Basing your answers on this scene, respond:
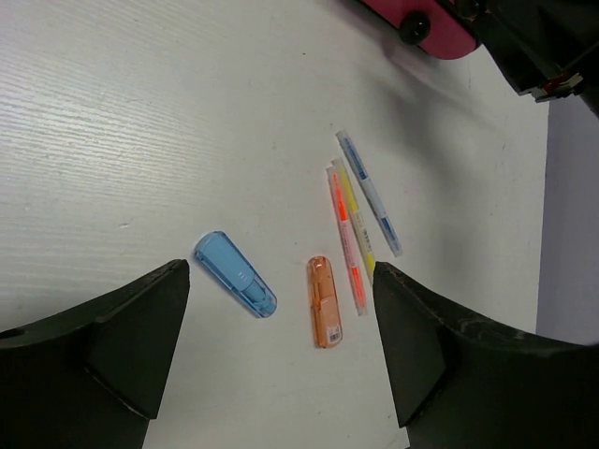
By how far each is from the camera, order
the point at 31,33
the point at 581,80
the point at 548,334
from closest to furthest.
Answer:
the point at 31,33 → the point at 581,80 → the point at 548,334

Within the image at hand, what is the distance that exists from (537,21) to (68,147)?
0.342m

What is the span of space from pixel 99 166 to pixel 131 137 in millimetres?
29

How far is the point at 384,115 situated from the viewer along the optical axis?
39.3 centimetres

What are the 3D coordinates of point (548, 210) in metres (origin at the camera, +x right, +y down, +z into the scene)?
(0.475, -0.032, 0.673)

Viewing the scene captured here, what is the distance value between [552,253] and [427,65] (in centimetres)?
45.8

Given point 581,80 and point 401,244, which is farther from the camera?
point 401,244

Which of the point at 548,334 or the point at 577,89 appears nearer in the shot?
the point at 577,89

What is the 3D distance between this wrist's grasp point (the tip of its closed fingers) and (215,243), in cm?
13.0

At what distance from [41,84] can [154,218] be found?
102 millimetres

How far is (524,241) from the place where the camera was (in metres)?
0.609

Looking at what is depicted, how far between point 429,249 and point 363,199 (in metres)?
0.128

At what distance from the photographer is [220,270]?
27.2 centimetres

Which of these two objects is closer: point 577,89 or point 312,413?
point 577,89

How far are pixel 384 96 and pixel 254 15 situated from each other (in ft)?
0.539

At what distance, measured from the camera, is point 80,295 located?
228 millimetres

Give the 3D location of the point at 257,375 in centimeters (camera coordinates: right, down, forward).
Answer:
(-2.9, 12.3, 30.6)

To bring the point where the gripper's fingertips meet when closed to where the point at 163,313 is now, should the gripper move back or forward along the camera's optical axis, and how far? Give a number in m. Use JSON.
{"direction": "back", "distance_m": 0.028}

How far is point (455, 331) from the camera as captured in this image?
3.03 inches

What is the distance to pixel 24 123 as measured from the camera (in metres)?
0.210

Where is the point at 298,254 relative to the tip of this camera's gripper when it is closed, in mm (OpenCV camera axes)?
(10, 7, 179)

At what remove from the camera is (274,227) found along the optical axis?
313 millimetres

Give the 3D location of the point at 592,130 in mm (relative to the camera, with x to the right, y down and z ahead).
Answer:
(533, -173, 645)

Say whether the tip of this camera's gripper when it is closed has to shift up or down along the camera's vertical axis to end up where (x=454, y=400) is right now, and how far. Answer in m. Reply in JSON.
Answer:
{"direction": "down", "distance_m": 0.018}

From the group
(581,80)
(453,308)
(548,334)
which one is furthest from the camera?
(548,334)

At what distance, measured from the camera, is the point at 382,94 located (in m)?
0.390

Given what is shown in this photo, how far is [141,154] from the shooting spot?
249 millimetres
